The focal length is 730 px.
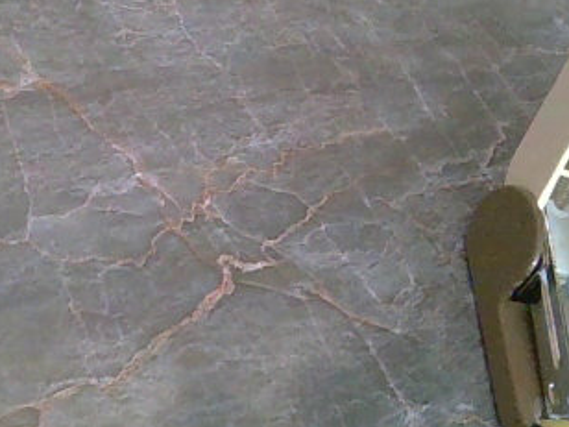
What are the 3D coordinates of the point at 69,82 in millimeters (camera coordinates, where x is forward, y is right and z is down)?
(174, -53, -33)

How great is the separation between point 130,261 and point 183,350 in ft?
0.07

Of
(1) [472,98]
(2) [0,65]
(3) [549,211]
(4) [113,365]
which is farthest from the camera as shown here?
(1) [472,98]

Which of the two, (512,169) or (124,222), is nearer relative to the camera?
(124,222)

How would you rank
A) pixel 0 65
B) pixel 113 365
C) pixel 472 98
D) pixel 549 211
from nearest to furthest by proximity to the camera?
pixel 113 365 < pixel 0 65 < pixel 549 211 < pixel 472 98

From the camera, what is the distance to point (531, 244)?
0.18 metres

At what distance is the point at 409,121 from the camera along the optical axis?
217 millimetres

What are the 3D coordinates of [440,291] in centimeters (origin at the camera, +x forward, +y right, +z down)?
(19.2, 3.8, 1.9)

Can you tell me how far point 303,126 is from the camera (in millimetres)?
200

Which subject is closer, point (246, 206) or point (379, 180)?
point (246, 206)

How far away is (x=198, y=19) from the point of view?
202mm

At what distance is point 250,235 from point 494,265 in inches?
2.44

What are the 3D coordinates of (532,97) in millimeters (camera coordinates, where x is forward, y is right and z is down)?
(245, 78, -37)

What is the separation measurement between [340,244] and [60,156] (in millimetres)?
73

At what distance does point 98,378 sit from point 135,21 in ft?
0.32

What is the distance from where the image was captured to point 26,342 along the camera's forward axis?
14.2cm

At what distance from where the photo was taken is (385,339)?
0.587 ft

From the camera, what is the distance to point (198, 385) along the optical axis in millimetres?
154

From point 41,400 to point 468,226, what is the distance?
0.395 feet

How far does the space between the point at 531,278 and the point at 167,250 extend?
0.09 metres

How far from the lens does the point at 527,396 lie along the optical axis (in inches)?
6.99

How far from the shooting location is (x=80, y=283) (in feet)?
0.50
